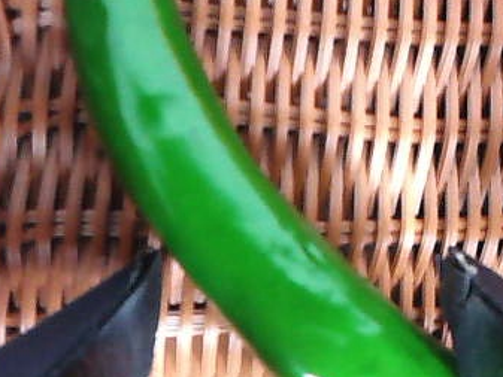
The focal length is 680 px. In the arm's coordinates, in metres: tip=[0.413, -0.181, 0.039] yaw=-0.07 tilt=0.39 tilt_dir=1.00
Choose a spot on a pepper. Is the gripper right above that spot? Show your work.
Pepper: at (217, 210)
Going straight down, the gripper lands at: (303, 271)
Offset right in the picture ≈ -0.018 m
Offset up in the picture ≈ 0.014 m
Picture right, in the arm's axes = (cos(yaw), sin(yaw)) = (cos(-0.07), sin(-0.07)) = (0.998, -0.070)
Picture up, in the arm's axes = (-sin(yaw), cos(yaw)) = (0.070, 0.998)
Move = offset right × picture right + offset up × picture up = -0.018 × (0.998, -0.070) + 0.014 × (0.070, 0.998) = (-0.017, 0.015) m
New position = tip + move = (0.413, -0.181) + (-0.017, 0.015) = (0.396, -0.166) m
Length of the move = √((-0.017)² + 0.015²) = 0.023 m
Lined up (within 0.02 m)? 0.023 ≥ 0.02, so no
